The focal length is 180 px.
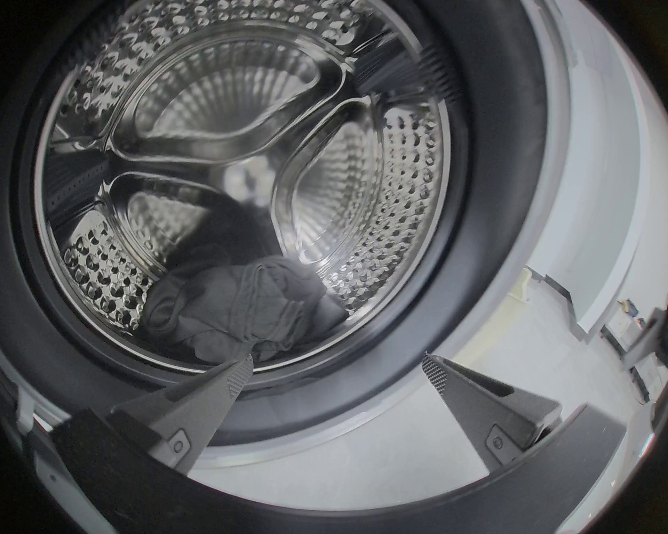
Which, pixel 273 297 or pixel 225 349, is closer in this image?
pixel 225 349

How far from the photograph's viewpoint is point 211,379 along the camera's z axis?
0.061m

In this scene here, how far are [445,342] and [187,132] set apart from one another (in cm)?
38.2

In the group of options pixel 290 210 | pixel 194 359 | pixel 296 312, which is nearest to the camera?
pixel 194 359

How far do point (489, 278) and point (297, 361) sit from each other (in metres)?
0.191

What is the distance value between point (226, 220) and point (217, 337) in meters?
0.185

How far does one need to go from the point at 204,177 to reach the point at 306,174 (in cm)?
15.6

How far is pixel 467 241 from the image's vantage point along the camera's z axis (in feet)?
0.386

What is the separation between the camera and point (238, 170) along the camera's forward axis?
0.219 metres

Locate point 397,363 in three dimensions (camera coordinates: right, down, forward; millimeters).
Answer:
(60, 90, 148)

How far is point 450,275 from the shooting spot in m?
0.133

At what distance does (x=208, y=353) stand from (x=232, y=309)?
0.051 meters

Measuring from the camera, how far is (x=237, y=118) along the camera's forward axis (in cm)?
18.5

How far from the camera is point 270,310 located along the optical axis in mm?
179

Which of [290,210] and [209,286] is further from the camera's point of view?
[290,210]

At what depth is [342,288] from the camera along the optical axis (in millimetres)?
264

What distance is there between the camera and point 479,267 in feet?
0.359

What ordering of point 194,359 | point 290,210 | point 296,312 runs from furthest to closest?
point 290,210
point 296,312
point 194,359

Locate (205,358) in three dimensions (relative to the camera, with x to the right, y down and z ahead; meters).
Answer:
(-0.122, 0.089, 0.139)

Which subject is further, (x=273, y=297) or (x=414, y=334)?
(x=273, y=297)

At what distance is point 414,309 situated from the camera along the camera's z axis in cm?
16.2

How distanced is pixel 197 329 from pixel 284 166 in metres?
0.238

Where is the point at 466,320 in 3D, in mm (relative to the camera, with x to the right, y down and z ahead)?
(103, 41, 117)
